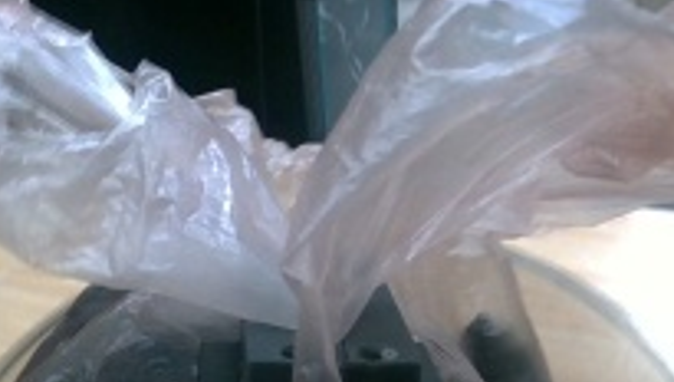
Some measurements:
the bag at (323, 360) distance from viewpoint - 8.0 cm
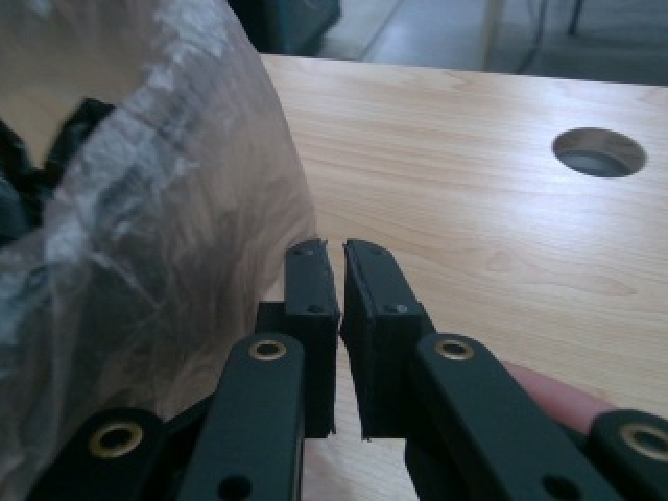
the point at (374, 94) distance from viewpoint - 34.6 cm
